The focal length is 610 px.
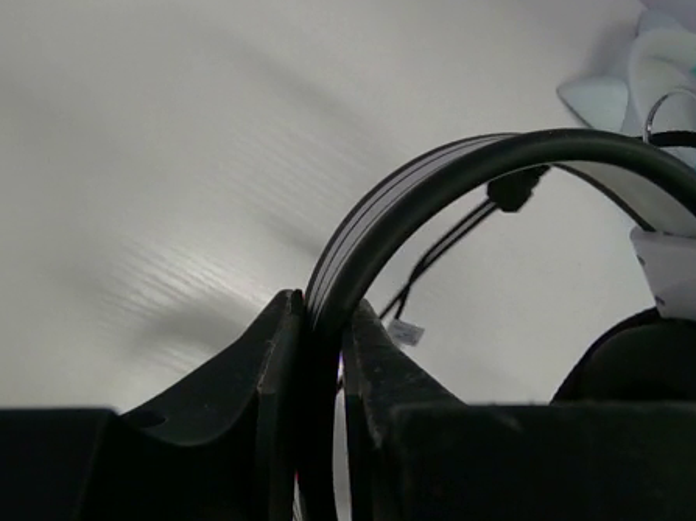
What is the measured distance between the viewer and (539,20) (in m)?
0.43

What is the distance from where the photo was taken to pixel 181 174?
26.6 centimetres

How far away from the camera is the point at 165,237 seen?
10.09 inches

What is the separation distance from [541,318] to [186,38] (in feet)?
0.81

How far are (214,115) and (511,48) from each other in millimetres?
226

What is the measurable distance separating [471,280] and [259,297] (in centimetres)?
12.6

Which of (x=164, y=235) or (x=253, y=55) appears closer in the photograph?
(x=164, y=235)

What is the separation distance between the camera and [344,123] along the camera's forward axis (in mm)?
318

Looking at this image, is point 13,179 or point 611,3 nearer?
point 13,179

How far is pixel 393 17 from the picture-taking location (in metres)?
0.35

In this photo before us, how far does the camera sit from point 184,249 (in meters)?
0.26

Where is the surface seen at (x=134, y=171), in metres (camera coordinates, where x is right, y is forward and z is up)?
(-0.090, 0.256, 0.038)

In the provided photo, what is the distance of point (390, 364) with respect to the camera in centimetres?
9.7

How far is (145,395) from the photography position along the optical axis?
238mm

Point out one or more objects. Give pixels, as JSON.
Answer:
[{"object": "thin black cable", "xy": [427, 262]}]

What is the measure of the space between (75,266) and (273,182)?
0.10 m

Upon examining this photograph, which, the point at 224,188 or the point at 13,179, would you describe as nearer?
the point at 13,179

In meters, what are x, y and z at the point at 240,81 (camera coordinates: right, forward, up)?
(-0.052, 0.292, 0.087)
